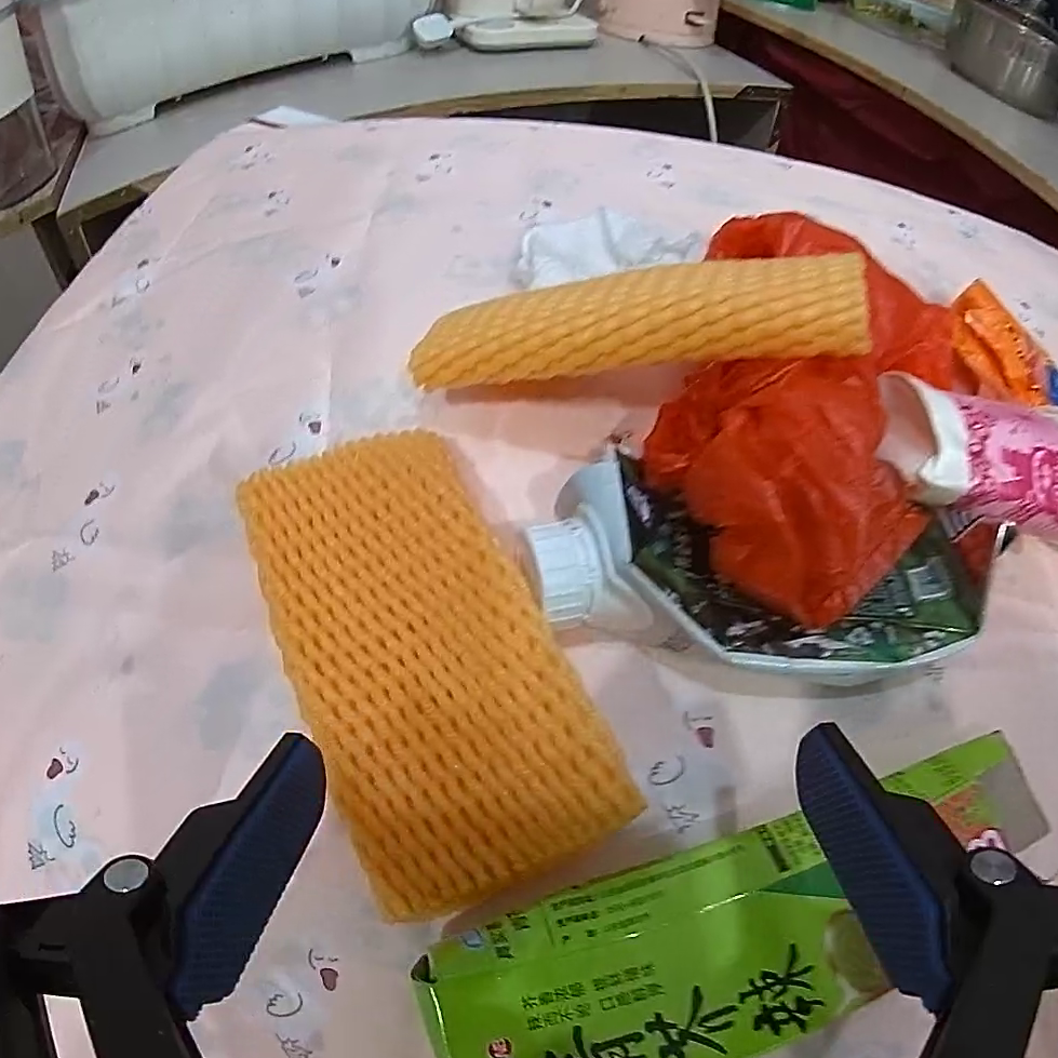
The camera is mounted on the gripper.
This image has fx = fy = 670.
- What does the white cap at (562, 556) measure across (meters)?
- 0.017 meters
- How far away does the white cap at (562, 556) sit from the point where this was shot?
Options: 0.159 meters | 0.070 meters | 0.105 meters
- 0.159 meters
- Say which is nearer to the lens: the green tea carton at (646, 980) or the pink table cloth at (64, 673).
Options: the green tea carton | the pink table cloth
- the green tea carton
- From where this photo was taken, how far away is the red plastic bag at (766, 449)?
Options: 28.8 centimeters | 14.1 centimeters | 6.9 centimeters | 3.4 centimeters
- 14.1 centimeters
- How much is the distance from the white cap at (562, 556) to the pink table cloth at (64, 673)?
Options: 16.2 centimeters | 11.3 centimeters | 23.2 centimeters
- 16.2 centimeters
